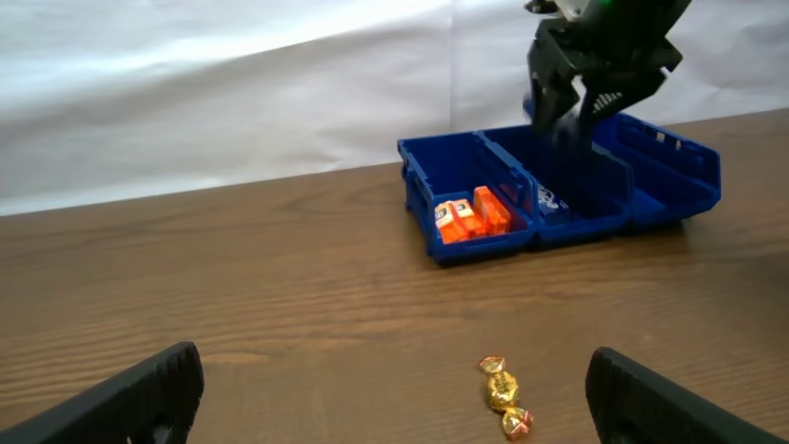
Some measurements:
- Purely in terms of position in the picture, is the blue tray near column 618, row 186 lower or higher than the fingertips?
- Higher
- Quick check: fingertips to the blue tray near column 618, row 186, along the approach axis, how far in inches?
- 12.2 inches
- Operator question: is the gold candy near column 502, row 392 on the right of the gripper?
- Yes
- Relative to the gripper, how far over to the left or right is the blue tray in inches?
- 8.3 inches to the right
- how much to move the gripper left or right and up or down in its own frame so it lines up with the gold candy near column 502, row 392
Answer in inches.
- 2.7 inches to the right, 5.6 inches down
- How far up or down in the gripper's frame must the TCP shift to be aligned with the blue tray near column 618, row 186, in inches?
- 2.7 inches down
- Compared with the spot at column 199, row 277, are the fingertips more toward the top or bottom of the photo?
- Bottom
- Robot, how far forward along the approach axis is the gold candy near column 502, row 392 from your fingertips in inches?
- 4.7 inches
